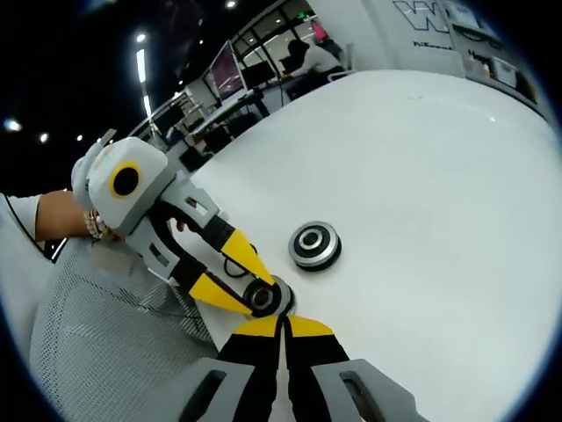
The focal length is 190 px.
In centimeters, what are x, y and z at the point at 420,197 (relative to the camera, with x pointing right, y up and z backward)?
(13.2, 2.6, -14.3)

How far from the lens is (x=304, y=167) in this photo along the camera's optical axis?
256 mm

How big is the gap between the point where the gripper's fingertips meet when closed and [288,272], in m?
0.039

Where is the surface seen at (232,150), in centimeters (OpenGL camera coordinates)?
(-14.2, 20.2, -47.4)

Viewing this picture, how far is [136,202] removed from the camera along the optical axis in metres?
0.114

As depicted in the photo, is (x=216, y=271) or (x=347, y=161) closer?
(x=216, y=271)

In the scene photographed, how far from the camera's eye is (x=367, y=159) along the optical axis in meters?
0.210

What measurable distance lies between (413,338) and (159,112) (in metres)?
5.798

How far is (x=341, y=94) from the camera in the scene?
466mm

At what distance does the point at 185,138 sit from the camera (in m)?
3.025

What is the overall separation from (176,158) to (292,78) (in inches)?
104.48

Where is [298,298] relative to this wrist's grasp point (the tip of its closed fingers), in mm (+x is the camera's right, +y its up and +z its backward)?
(8, 2, -14)

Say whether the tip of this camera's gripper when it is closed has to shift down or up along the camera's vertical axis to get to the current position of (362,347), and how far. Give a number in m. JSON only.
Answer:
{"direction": "down", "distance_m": 0.020}

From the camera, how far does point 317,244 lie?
139 mm

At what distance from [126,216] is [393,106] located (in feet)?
1.531

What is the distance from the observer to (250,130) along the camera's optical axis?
544mm

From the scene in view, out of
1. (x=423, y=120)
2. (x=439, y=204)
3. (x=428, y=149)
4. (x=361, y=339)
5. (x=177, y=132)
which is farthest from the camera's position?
(x=177, y=132)

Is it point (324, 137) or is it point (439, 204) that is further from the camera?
point (324, 137)

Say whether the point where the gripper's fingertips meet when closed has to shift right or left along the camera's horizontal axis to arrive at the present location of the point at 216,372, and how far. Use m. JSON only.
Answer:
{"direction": "left", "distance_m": 0.027}

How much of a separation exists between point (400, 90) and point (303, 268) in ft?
1.800

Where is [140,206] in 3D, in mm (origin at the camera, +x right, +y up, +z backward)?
(-119, 15, -121)

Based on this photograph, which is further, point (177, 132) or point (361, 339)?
point (177, 132)

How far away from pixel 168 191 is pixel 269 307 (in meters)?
0.130

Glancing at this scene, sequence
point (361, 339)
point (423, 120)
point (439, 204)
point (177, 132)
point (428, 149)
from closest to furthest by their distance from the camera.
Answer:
point (361, 339) → point (439, 204) → point (428, 149) → point (423, 120) → point (177, 132)

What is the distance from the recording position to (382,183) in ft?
0.575

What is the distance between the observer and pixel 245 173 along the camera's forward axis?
0.329 metres

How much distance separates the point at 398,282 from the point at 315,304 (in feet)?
0.211
